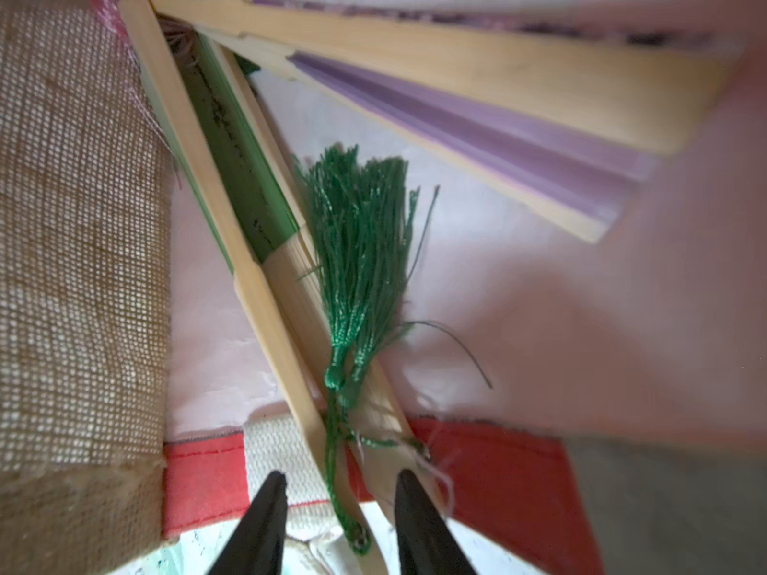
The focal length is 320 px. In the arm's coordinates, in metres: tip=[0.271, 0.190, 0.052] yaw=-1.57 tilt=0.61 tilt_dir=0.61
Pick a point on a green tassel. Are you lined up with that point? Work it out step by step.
Green tassel: pixel (359, 212)
Going straight down, the gripper lands at: (367, 449)
Error right in the picture ≈ -0.004 m
Error up in the picture ≈ 0.081 m
Picture right, in the arm's axes = (cos(yaw), sin(yaw)) = (cos(-1.57), sin(-1.57)) = (0.001, -1.000)
Picture up, in the arm's axes = (-sin(yaw), cos(yaw)) = (1.000, 0.001)
Move = error right · picture right + error up · picture up = -0.004 · (0.001, -1.000) + 0.081 · (1.000, 0.001) = (0.081, 0.004) m
Goal = tip + move = (0.271, 0.190) + (0.081, 0.004) = (0.352, 0.194) m
Length of the move = √(0.081² + 0.004²) = 0.081 m
Lined up (within 0.02 m)? 0.081 ≥ 0.02, so no
